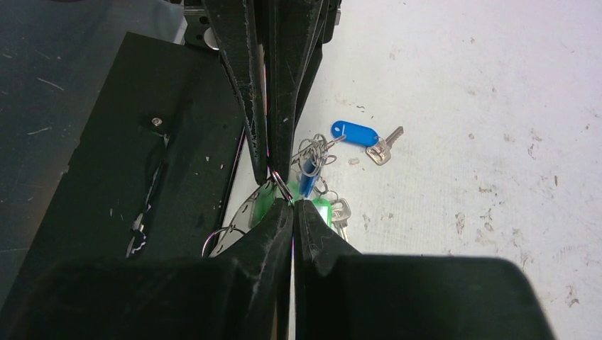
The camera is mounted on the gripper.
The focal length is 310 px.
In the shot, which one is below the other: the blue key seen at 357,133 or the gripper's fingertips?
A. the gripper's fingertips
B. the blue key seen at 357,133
A. the gripper's fingertips
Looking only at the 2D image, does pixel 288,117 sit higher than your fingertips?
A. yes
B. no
A. yes
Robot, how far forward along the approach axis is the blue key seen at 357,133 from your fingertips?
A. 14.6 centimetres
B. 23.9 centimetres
A. 14.6 centimetres
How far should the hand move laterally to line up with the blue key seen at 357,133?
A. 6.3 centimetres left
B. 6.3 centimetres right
B. 6.3 centimetres right
